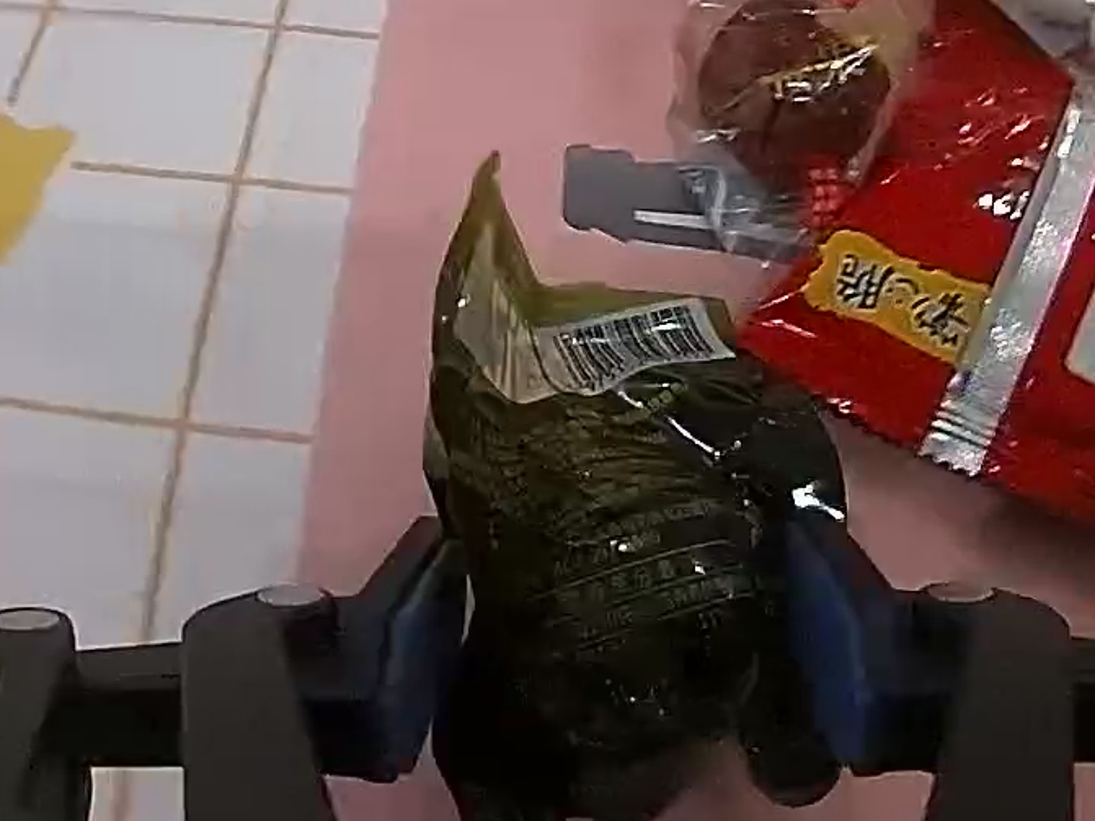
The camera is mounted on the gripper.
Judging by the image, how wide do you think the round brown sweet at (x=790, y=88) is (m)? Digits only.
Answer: 0.032
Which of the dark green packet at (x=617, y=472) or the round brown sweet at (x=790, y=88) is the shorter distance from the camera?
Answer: dark green packet
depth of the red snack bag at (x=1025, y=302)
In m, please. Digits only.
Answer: 0.191
